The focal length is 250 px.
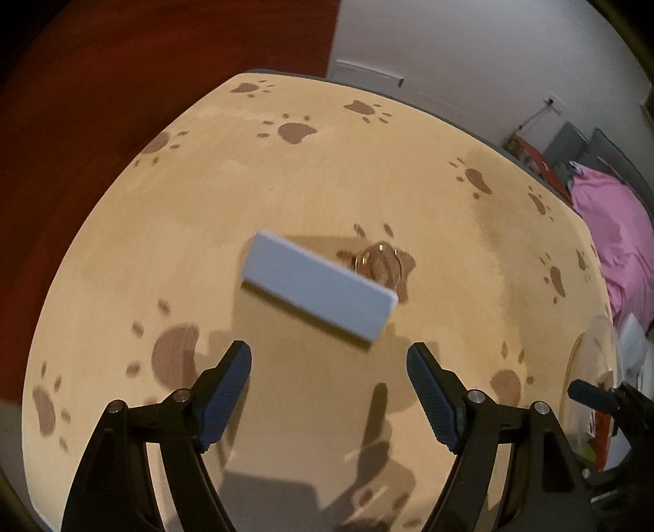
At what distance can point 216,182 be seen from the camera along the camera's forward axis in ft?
0.61

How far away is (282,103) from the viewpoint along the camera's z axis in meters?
0.25

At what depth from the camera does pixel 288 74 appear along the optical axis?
0.30 metres

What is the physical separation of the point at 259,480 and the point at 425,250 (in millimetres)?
198

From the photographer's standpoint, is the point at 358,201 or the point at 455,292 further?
the point at 358,201

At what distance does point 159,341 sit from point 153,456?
0.249ft

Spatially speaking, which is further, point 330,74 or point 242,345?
point 330,74

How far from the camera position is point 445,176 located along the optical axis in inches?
9.39

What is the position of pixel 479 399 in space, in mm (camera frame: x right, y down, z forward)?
(52, 42, 68)

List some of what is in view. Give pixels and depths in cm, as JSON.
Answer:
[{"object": "tan tabletop", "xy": [310, 176], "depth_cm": 20.2}, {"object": "small pale blue-white rectangular block", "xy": [321, 284], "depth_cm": 14.0}]

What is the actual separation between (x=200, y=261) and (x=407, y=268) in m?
0.15

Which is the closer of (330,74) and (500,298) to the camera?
(500,298)

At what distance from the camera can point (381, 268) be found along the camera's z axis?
0.17 m

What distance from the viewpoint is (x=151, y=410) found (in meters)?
0.06

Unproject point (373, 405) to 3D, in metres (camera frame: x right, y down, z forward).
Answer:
(0.027, 0.076, 0.135)

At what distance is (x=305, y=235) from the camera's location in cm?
17.6

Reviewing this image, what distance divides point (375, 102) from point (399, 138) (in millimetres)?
96

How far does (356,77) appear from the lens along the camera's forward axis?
44.80 inches
